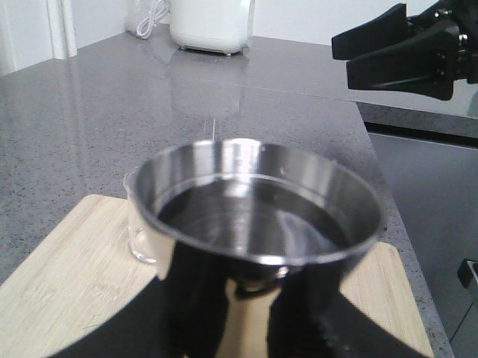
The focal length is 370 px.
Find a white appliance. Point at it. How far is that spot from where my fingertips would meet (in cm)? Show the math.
Where the fingertips would meet: pixel (238, 268), depth: about 11.6 cm
White appliance: pixel (208, 25), depth: about 89.4 cm
Ahead = object depth - fingertip depth = 89.4 - 11.6 = 77.8 cm
Right of the fingertips: about -7.5 cm
Down from the fingertips: about -36.8 cm
Distance = sqrt(ahead^2 + right^2 + down^2) = sqrt(77.8^2 + (-7.5)^2 + (-36.8)^2) = 86.4 cm
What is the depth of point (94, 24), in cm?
91.2
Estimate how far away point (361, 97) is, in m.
0.754
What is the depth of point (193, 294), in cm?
6.7
